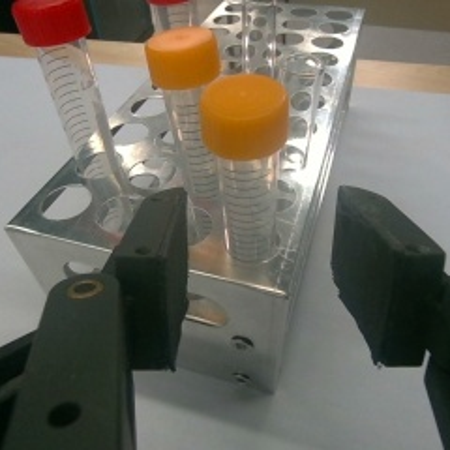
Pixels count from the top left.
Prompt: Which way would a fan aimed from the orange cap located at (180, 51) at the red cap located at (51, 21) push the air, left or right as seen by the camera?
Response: left

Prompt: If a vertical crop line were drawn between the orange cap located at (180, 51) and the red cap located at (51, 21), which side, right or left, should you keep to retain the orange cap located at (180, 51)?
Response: right

